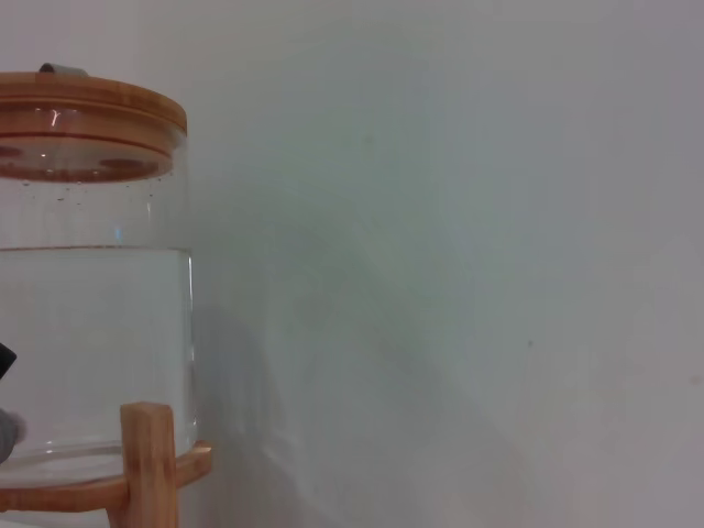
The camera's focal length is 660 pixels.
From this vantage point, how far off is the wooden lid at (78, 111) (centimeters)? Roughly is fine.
34 cm
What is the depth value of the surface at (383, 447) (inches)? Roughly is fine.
19 in
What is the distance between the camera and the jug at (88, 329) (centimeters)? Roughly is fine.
37 cm
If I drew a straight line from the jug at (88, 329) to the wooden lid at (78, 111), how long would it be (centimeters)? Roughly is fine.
12 cm
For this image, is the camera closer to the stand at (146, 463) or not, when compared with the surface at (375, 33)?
Yes
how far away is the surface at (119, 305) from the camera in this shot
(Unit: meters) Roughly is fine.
0.38 m
